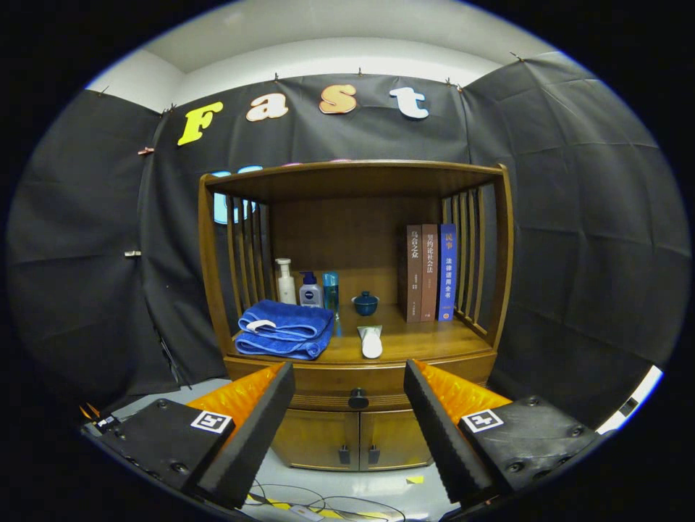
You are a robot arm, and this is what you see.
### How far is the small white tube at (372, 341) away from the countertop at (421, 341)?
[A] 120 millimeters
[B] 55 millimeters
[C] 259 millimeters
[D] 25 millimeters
[A] 120 millimeters

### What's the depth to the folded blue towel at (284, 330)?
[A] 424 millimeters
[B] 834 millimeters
[A] 424 millimeters

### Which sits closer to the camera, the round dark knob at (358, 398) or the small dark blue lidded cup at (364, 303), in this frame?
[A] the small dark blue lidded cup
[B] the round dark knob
[B] the round dark knob

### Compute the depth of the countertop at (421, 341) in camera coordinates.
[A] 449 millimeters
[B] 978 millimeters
[A] 449 millimeters

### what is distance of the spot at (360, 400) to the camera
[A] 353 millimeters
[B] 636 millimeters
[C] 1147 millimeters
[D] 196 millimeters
[A] 353 millimeters

